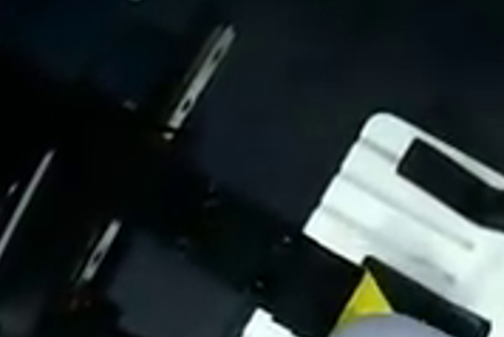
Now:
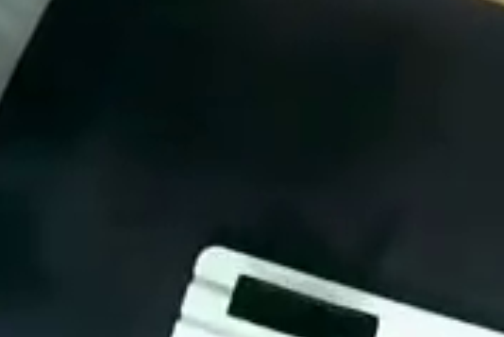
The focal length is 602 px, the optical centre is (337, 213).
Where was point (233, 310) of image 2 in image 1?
[401, 169]
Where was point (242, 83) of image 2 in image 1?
out of view
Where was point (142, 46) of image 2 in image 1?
out of view
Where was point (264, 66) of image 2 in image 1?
out of view
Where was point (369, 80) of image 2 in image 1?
out of view
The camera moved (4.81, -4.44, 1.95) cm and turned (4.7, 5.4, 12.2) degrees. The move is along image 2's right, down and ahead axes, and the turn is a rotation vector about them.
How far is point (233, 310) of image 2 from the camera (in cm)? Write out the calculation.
Match in image 1: (401, 169)
Lens distortion: small
Corrected for the turn = (401, 169) rotated by (-4.7, -5.4, -12.2) degrees = (339, 212)
Shift in x = 339 - 233 = 106 px
Pixels from centre = 339 - 337 = 2 px
Depth = (focal length × move right - pixels from centre × move ahead) / shift = (602 × 4.81 - 2 × 1.95) / 106 = (2895.62 - 3.9) / 106 = 2891.72 / 106 = 27.3 cm
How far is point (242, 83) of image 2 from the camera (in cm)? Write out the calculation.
Match in image 1: out of view, so can't triangulate
Estimated depth ≈ 32.3 cm
